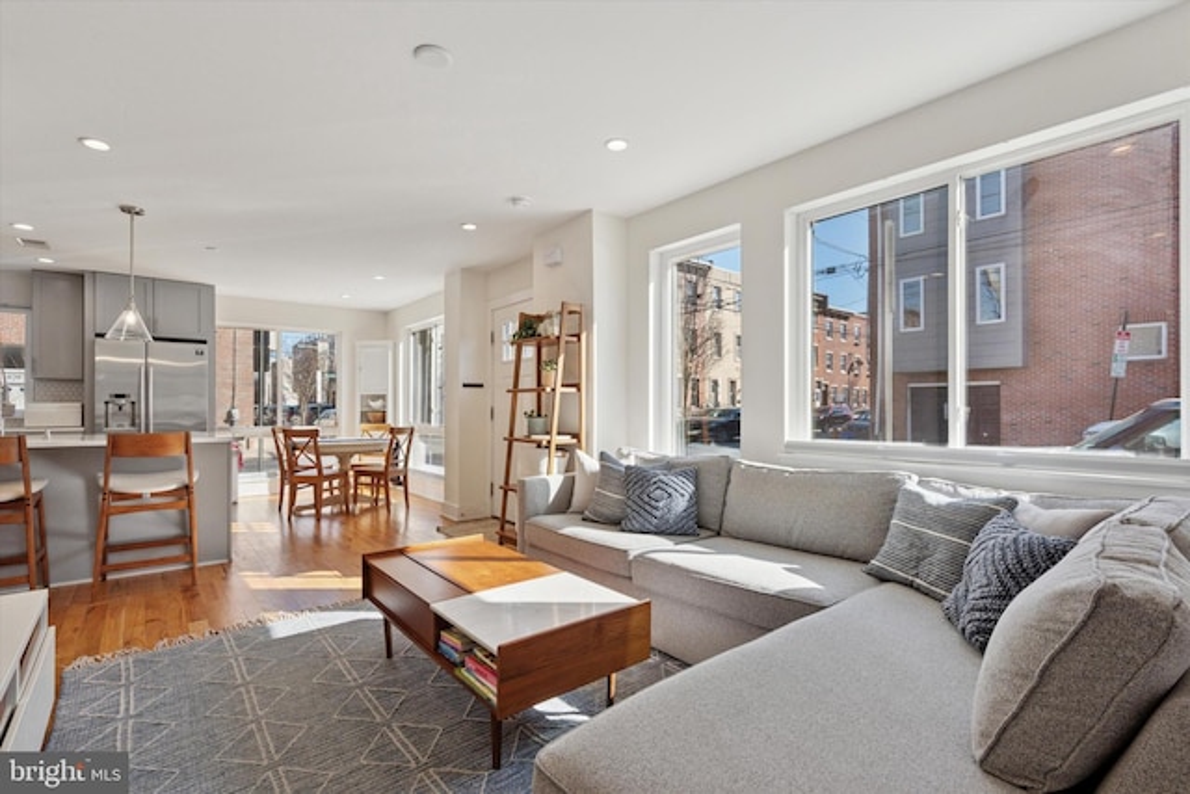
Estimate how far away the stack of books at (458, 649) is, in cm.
193.8
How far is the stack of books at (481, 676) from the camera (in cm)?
179.7
